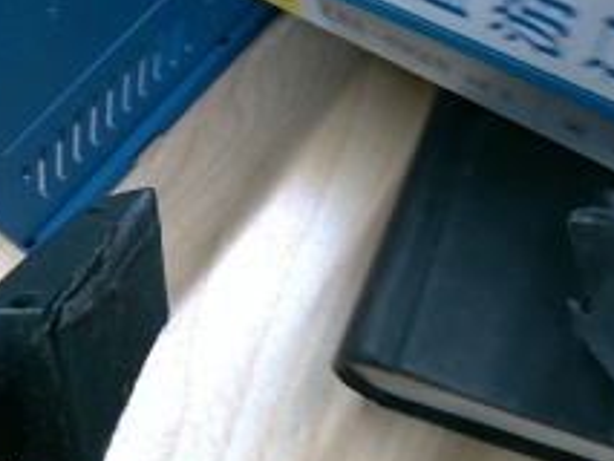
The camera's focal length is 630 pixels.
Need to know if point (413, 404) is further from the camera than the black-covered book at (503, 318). Yes.
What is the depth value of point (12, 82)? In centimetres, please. 15.5cm from the camera.
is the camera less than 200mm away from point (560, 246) Yes.
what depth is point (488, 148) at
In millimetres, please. Its depth is about 125mm.
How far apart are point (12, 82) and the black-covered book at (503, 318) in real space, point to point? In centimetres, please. Around 12.6cm.
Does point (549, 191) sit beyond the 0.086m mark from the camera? Yes.
